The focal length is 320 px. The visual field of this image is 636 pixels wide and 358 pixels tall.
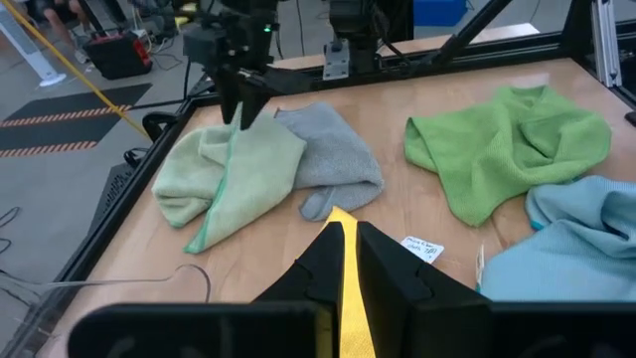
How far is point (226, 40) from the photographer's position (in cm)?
35.3

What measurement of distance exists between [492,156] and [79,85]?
175.49 inches

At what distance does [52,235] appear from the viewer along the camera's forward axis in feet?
6.000

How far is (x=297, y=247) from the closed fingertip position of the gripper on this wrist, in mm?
277

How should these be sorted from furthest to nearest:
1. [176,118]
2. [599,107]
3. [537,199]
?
1. [176,118]
2. [599,107]
3. [537,199]

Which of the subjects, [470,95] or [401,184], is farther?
[470,95]

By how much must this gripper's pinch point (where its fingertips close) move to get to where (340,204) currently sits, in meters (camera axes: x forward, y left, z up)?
(0.294, -0.015, -0.009)

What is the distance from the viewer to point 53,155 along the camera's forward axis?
251.2 cm

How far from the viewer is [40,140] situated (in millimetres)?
2743

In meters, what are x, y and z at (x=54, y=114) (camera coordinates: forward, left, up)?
(3.086, 2.583, 0.653)

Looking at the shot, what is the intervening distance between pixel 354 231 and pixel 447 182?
0.132 m

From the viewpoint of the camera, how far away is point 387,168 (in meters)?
0.445

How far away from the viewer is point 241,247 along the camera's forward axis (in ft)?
1.293

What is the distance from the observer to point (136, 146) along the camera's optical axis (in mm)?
2362

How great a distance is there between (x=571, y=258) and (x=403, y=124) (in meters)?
0.287

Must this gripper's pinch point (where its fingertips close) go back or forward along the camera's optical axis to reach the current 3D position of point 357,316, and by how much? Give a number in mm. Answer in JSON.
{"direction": "forward", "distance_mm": 166}

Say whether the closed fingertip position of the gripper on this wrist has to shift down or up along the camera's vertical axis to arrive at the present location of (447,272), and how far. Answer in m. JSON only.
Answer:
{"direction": "down", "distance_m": 0.072}

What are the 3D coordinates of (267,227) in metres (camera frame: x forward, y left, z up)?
(0.410, 0.067, -0.057)

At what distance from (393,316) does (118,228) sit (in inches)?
19.53

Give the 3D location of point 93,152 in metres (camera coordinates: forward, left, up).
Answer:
(2.420, 1.721, 0.224)

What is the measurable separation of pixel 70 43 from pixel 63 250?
3374 millimetres

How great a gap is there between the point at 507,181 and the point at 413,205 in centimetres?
10.5

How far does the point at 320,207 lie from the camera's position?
0.408m

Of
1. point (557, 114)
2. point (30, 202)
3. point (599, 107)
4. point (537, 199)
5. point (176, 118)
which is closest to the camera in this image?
point (537, 199)

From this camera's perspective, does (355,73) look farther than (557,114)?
Yes

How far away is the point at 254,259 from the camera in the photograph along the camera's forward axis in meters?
0.378

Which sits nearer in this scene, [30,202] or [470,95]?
[470,95]
